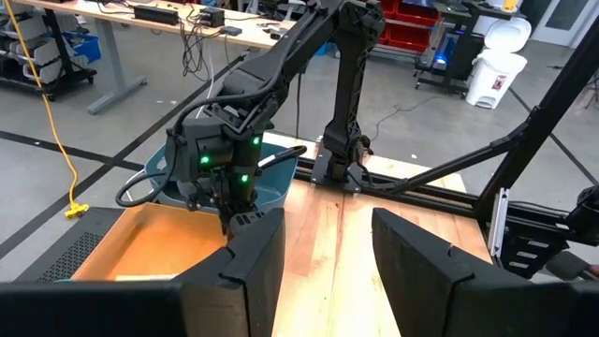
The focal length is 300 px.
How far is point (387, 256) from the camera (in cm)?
8.9
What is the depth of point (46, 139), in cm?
212.0
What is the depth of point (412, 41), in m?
4.245
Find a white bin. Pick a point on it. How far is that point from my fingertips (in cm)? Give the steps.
Where the fingertips would meet: pixel (330, 224), depth ≈ 11.0 cm
White bin: pixel (500, 65), depth ≈ 327.8 cm
Ahead = object depth − fingertip depth = 327.8 − 11.0 = 316.8 cm
Right of the fingertips ≈ 215.7 cm
Down from the fingertips ≈ -116.9 cm
Straight-line distance = √(ahead² + right² + down²) = √(316.8² + 215.7² + (-116.9)²) = 400.7 cm
